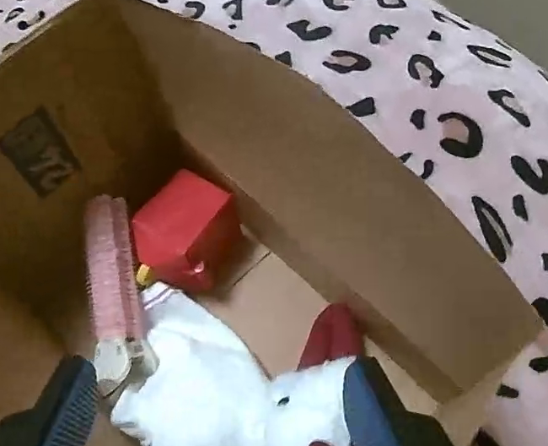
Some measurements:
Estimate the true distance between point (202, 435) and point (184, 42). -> 18.4 centimetres.
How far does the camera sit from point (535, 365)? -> 27.0 centimetres.
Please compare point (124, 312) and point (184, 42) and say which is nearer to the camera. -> Point (184, 42).
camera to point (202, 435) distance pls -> 23.9 centimetres.
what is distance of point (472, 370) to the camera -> 18.8 centimetres.
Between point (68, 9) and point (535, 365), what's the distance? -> 31.2 centimetres.
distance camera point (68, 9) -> 21.0 centimetres.
